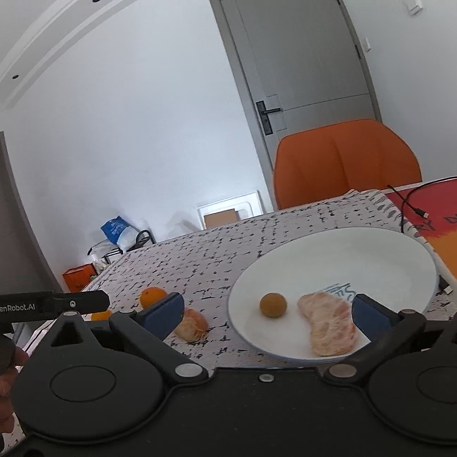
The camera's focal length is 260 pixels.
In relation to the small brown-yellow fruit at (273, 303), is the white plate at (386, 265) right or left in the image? Right
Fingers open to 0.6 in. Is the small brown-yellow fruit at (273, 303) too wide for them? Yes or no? Yes
